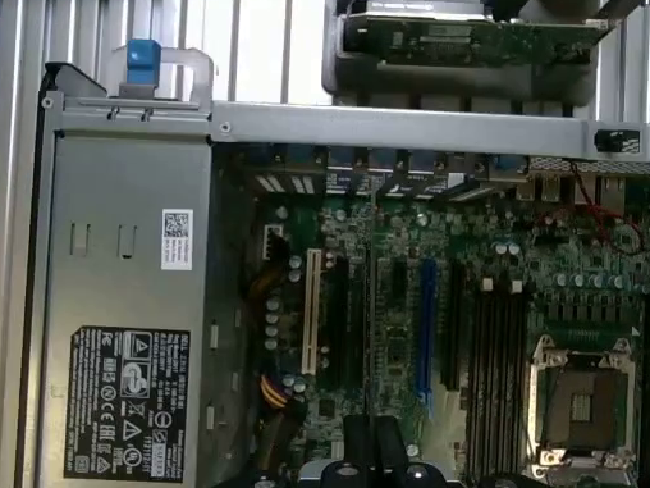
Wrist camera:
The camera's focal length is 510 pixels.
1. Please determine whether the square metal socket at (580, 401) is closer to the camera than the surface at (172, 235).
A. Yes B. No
B
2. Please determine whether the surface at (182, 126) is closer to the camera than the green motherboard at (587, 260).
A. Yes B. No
A
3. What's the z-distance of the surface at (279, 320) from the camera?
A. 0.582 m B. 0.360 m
B
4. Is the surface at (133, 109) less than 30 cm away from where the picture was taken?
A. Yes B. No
A
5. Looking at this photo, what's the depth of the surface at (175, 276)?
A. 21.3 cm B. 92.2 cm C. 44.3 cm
A
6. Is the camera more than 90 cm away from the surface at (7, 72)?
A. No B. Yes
A
